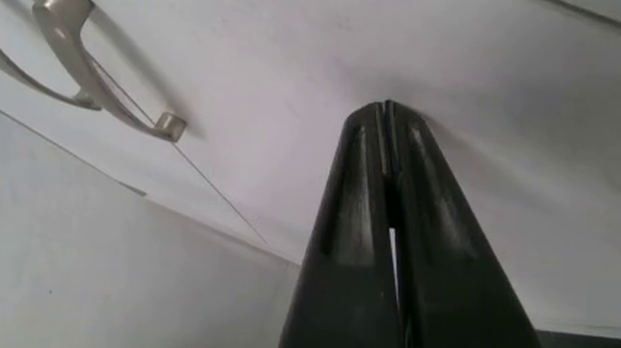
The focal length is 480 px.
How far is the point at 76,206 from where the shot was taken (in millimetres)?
933

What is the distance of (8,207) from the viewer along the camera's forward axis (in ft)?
3.099

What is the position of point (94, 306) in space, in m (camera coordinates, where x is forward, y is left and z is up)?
(0.895, 0.385, -0.235)

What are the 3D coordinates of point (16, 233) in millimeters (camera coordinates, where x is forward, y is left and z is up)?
(931, 543, -109)

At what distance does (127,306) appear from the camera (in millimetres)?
890

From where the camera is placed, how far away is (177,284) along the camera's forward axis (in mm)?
888

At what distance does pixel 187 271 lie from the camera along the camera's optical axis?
0.886 meters

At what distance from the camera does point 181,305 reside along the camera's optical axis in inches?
34.63

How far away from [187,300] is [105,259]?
0.170m

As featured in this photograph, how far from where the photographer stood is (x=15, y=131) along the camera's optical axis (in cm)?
97.6

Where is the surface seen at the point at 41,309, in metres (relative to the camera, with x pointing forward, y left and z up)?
(0.903, 0.479, -0.241)

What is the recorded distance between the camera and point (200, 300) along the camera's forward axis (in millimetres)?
877

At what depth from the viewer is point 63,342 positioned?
89.2cm
